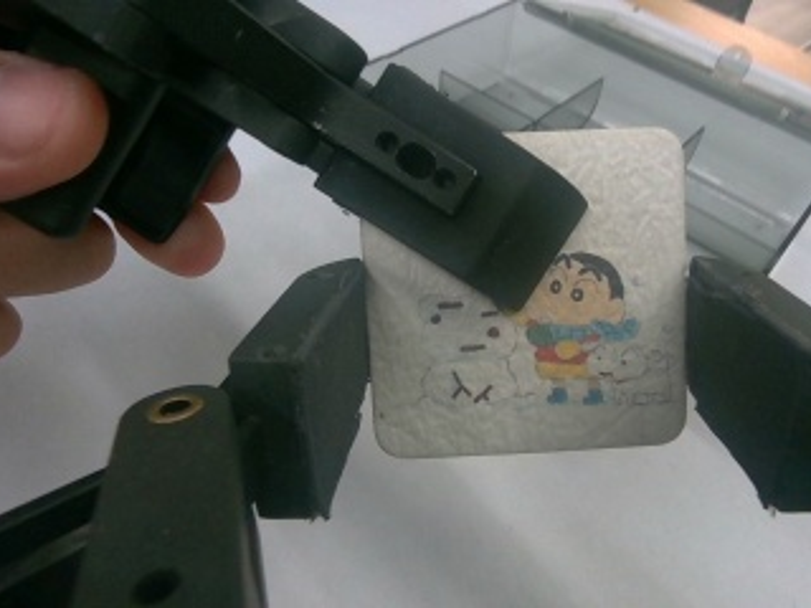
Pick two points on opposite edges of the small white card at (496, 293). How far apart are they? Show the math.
Real size ≈ 5.2 cm
Edge pixels: (368, 299), (682, 286)
Size in the image = sqrt((682 - 368)^2 + (299 - 286)^2) = 314 px
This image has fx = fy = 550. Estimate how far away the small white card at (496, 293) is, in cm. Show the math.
Depth = focal length * real size / size in the image = 550 * 5.2 / 314 = 9.1 cm
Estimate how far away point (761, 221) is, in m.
0.258
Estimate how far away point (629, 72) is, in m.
0.278
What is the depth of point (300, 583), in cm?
14.8
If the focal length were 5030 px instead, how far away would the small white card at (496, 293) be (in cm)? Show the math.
Depth = focal length * real size / size in the image = 5030 * 5.2 / 314 = 83.3 cm
